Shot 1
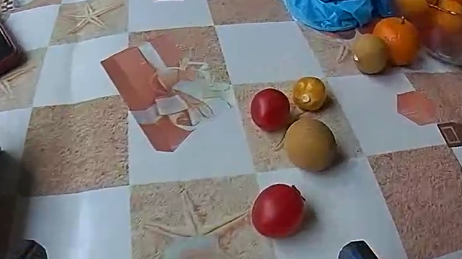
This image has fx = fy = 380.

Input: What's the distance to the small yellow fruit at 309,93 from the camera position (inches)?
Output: 8.2
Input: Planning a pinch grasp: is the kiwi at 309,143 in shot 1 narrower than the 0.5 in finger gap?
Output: no
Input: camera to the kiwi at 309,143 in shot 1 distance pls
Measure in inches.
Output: 6.9
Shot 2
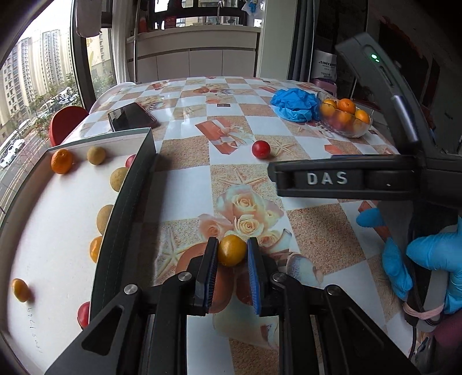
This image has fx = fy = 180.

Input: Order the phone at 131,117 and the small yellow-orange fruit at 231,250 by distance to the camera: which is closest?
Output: small yellow-orange fruit
